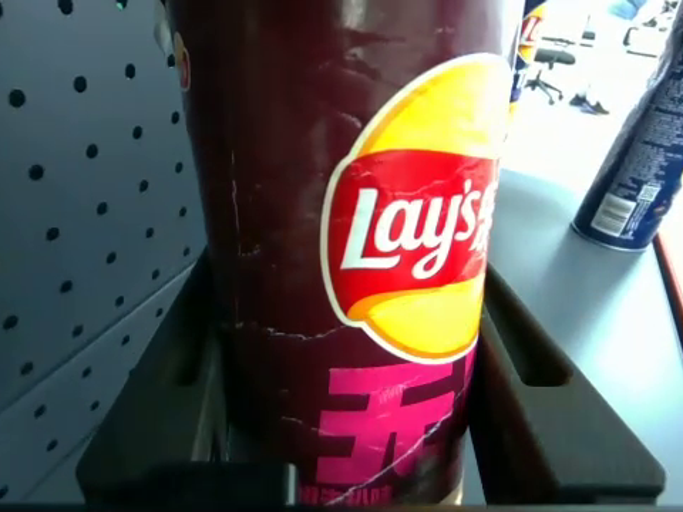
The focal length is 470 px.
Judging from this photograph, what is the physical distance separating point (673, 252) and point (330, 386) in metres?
0.47

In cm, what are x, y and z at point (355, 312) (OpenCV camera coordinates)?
(0.2, 0.9, 7.1)

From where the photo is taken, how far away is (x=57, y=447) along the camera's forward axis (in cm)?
20.2

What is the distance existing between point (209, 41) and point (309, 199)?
25 mm

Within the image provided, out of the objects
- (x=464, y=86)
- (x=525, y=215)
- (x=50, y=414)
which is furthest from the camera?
(x=525, y=215)

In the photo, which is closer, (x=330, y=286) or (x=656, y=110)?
(x=330, y=286)

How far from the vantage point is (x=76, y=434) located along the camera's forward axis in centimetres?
21.2

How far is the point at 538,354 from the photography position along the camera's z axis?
0.09 metres

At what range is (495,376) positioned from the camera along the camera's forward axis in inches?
3.26

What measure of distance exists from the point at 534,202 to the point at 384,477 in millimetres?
470

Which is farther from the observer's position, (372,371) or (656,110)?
(656,110)

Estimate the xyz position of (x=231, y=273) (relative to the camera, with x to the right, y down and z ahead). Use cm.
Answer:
(-1.8, 0.3, 7.6)

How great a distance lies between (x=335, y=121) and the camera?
0.203 ft

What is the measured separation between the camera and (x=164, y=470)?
0.06m

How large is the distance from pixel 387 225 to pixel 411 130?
0.01 meters

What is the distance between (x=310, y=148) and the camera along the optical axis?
0.06m

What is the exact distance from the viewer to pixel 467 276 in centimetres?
7.7

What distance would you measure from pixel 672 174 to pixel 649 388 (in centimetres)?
19.2

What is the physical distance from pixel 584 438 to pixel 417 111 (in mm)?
52

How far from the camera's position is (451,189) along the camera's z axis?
0.07m

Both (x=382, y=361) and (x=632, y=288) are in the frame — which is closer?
(x=382, y=361)

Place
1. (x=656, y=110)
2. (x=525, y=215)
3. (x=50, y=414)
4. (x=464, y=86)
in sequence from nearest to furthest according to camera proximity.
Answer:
(x=464, y=86) → (x=50, y=414) → (x=656, y=110) → (x=525, y=215)

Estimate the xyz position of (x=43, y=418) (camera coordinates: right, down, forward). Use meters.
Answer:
(-0.128, 0.070, 0.190)
